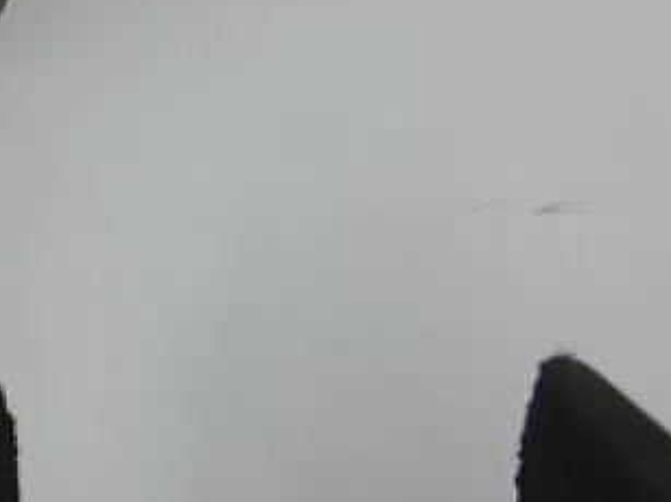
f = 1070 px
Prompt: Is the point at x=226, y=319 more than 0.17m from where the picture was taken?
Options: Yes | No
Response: Yes

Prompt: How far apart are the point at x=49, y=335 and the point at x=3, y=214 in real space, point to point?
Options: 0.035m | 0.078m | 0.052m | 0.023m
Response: 0.052m

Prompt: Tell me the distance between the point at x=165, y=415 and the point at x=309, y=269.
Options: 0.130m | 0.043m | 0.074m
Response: 0.074m

